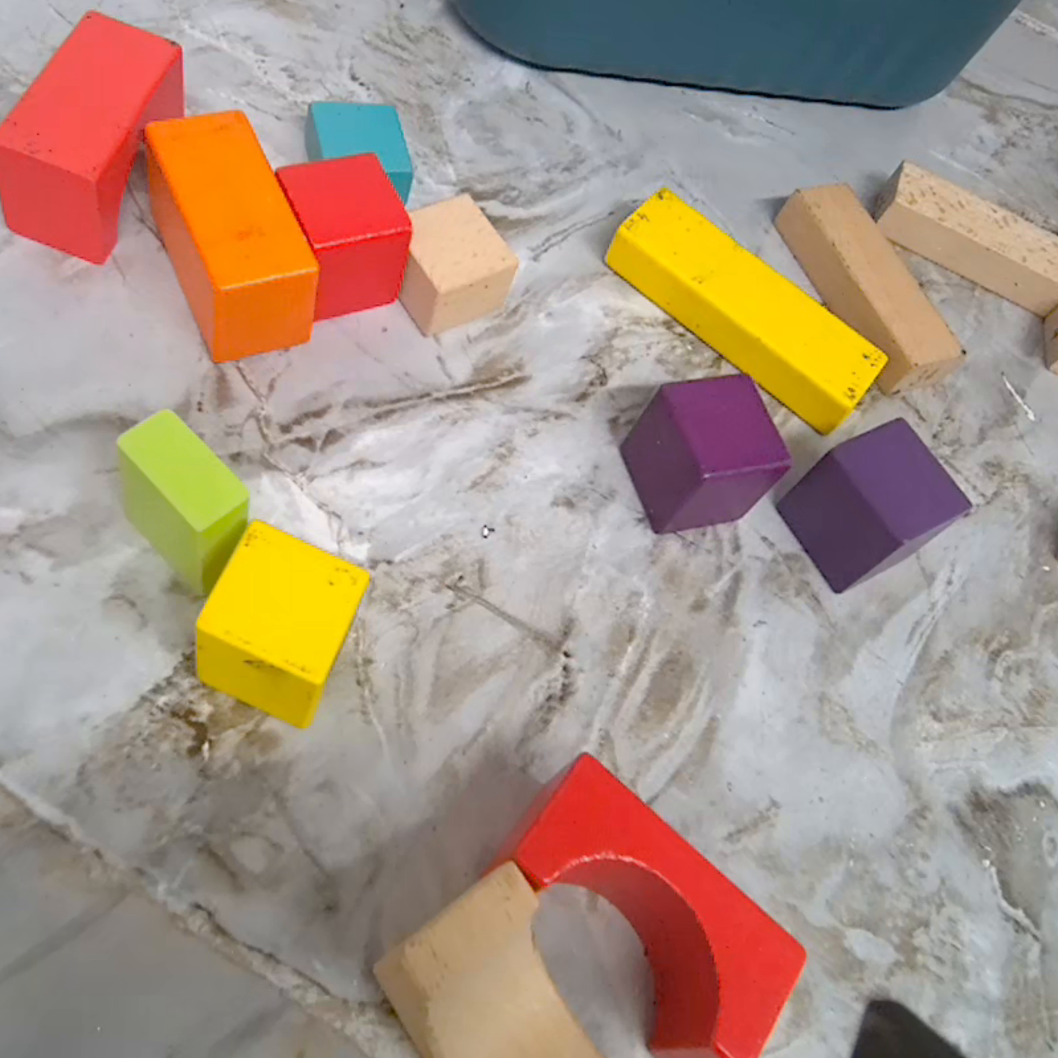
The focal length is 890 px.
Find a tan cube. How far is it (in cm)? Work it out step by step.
Location: (460, 273)
Endpoints: (404, 281), (505, 242)
Apparent size = √((505 − 404)² + (281 − 242)²) = 108 px
True size ≈ 3.3 cm
Depth = focal length × true size / apparent size = 890 × 3.3 / 108 = 27.2 cm
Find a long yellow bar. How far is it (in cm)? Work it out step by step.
Location: (742, 306)
Endpoints: (629, 218), (860, 399)
Apparent size = √((860 − 629)² + (399 − 218)²) = 293 px
True size ≈ 8.9 cm
Depth = focal length × true size / apparent size = 890 × 8.9 / 293 = 27.0 cm
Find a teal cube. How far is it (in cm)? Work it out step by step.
Location: (344, 130)
Endpoints: (309, 114), (410, 159)
Apparent size = √((410 − 309)² + (159 − 114)²) = 111 px
True size ≈ 3.5 cm
Depth = focal length × true size / apparent size = 890 × 3.5 / 111 = 28.1 cm
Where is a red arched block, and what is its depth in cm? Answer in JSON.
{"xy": [724, 958], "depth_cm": 17.6}
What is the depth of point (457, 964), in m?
0.165
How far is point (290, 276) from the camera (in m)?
0.230
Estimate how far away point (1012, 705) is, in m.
0.250
